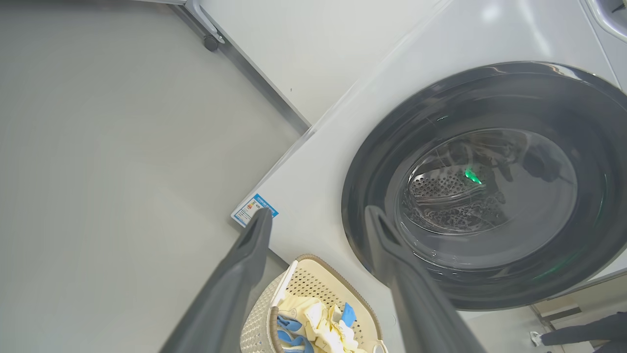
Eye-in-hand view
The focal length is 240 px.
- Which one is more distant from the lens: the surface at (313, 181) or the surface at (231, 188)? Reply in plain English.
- The farther one is the surface at (231, 188).
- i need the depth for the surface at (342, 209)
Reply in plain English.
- Looks like 0.408 metres.
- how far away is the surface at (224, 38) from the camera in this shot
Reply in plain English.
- Somewhere near 0.881 metres.
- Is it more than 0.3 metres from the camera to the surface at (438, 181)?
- yep
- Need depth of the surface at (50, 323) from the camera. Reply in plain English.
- Its depth is about 0.286 metres.
